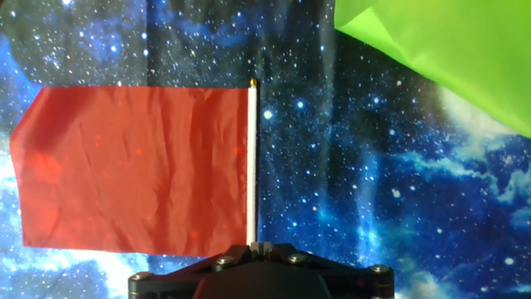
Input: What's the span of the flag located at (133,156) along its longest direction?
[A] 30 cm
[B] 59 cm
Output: [A]
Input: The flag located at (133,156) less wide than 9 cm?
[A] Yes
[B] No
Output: [B]
